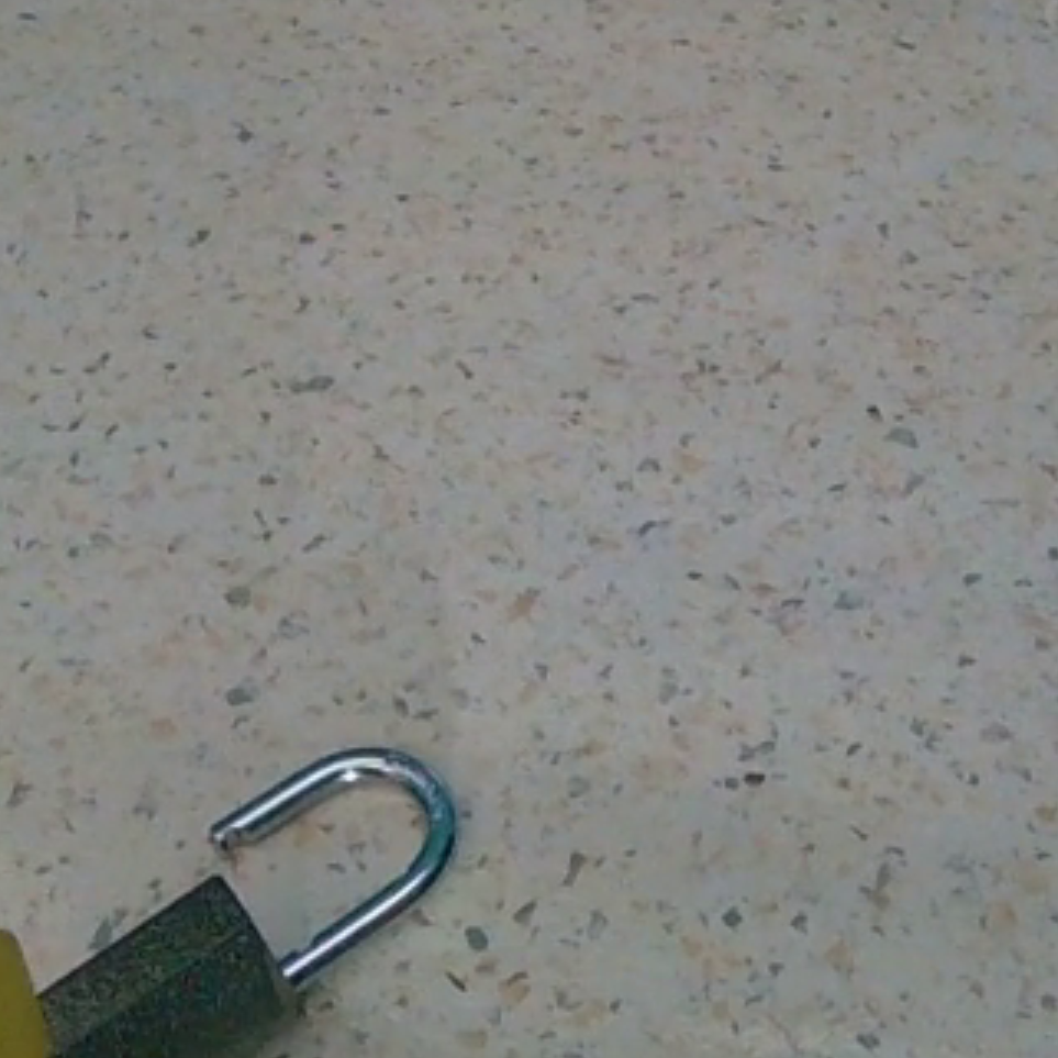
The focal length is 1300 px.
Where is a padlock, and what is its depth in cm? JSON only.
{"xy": [192, 990], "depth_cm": 14.4}
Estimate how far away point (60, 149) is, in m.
0.260
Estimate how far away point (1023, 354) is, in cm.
23.1
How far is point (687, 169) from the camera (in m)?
0.261
